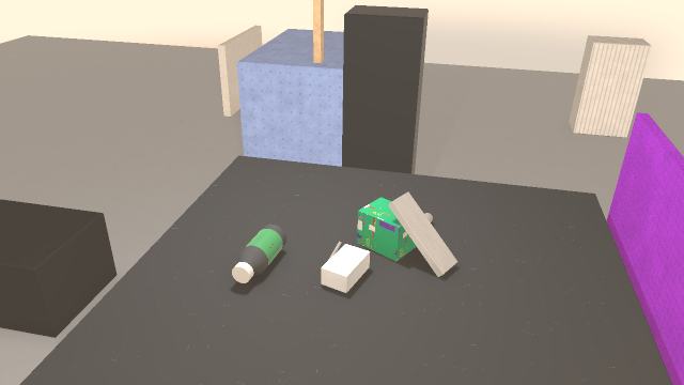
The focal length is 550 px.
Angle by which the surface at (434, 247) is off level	41 degrees
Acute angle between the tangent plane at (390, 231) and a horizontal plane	89 degrees
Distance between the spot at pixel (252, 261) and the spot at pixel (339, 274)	13cm
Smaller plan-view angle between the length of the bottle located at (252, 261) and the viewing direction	19 degrees
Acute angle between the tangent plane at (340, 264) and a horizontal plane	0 degrees
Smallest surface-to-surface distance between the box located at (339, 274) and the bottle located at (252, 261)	9cm
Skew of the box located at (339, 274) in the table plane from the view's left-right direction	61 degrees
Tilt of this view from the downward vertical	62 degrees
